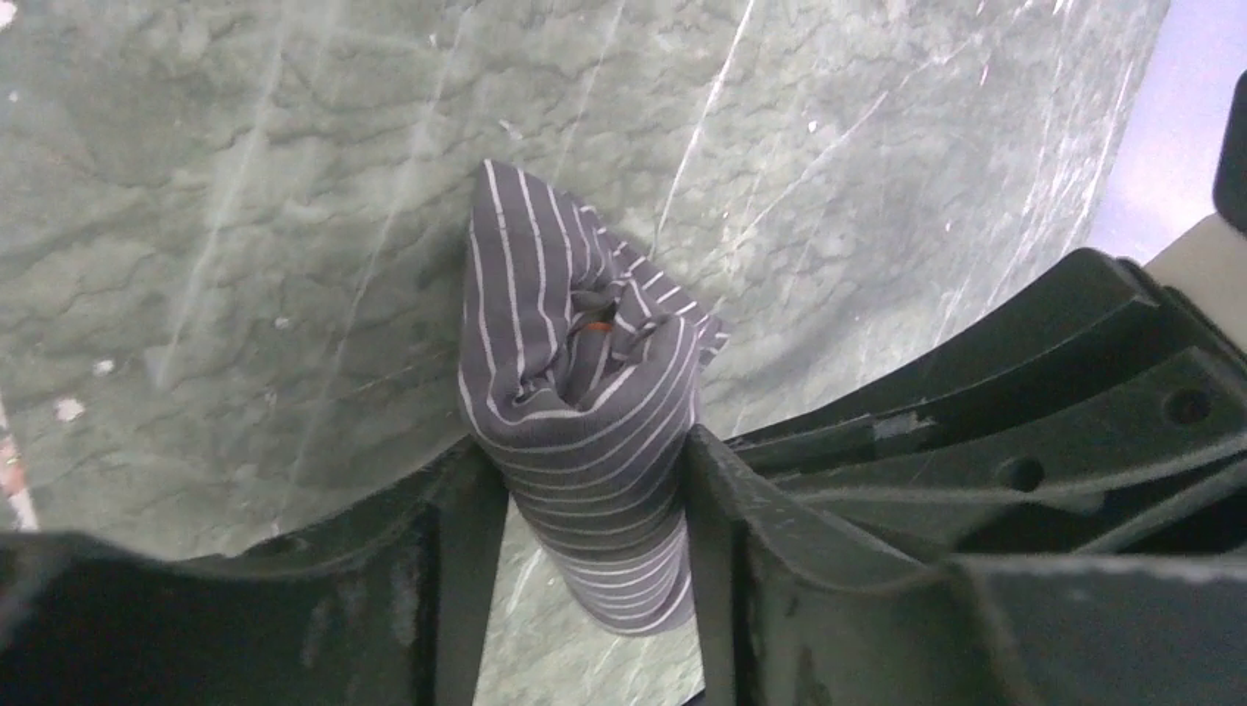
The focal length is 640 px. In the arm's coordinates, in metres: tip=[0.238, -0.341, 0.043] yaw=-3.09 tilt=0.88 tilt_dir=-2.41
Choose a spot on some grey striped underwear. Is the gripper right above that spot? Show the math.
Grey striped underwear: at (590, 344)
Spot straight below the gripper: (595, 431)
Offset right in the image ≈ -0.005 m
Offset up in the image ≈ 0.023 m
Image right, in the arm's axes = (cos(yaw), sin(yaw)) = (cos(-3.09), sin(-3.09)) = (-0.999, -0.052)
Image up, in the arm's axes = (-sin(yaw), cos(yaw)) = (0.052, -0.999)
Move = offset right × image right + offset up × image up = -0.005 × (-0.999, -0.052) + 0.023 × (0.052, -0.999) = (0.006, -0.023) m
Target = tip + move = (0.238, -0.341) + (0.006, -0.023) = (0.244, -0.364) m
Length of the move = √(0.006² + (-0.023)²) = 0.024 m
Lined up (within 0.02 m)? 0.024 ≥ 0.02, so no
